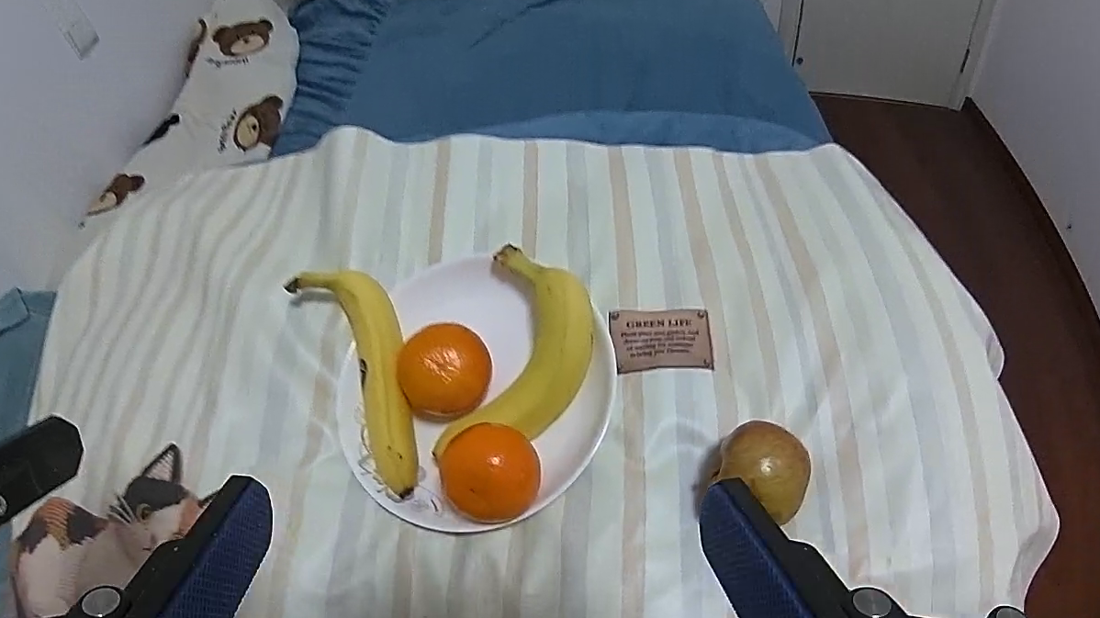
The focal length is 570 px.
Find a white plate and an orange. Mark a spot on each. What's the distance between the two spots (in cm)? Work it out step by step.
White plate: pixel (469, 292), depth: about 46.7 cm
Orange: pixel (489, 466), depth: about 33.9 cm
Offset across the image: about 11.2 cm
Depth offset = 46.7 - 33.9 = 12.8 cm
Total distance = sqrt(offset across the image^2 + depth offset^2) = sqrt(11.2^2 + 12.8^2) = 17.0 cm
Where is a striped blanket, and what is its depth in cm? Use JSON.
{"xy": [847, 337], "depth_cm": 34.6}
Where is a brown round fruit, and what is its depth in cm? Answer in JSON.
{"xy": [765, 457], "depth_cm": 29.7}
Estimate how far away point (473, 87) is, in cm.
116.7
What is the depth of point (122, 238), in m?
0.54
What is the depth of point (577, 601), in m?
0.32
